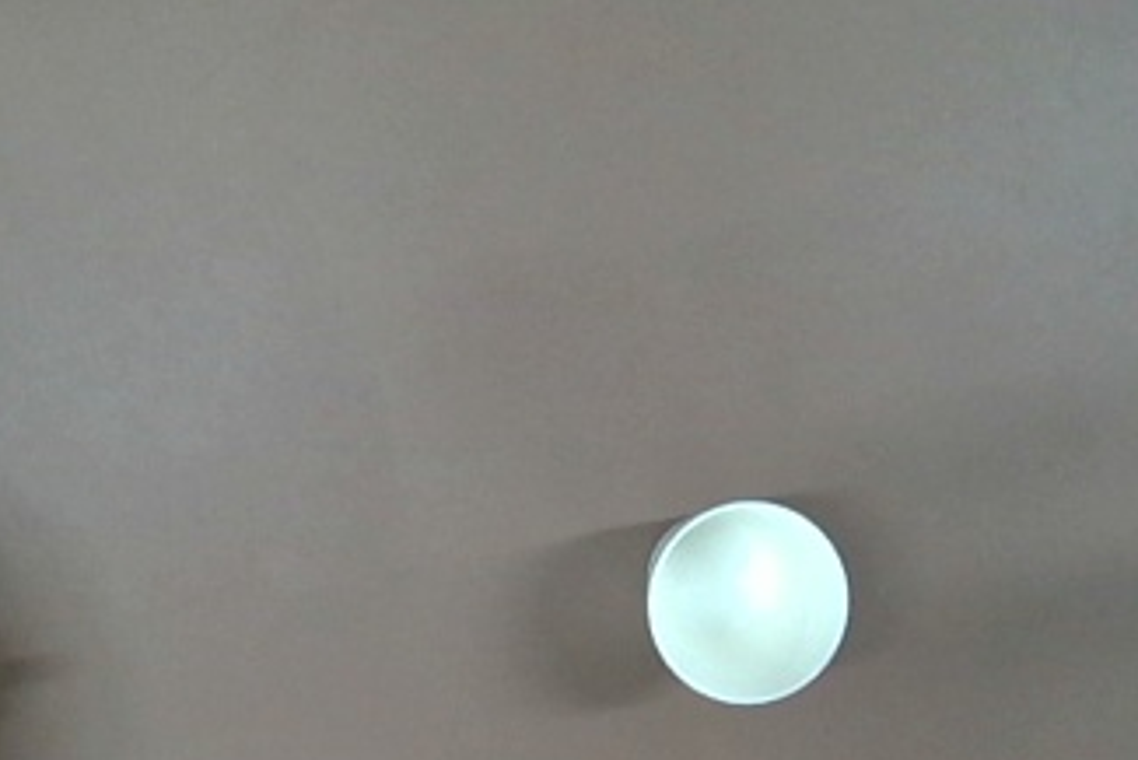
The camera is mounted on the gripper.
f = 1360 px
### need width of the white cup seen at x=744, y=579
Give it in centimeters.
Around 7.6 cm.

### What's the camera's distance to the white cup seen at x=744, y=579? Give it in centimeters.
Around 52.9 cm.

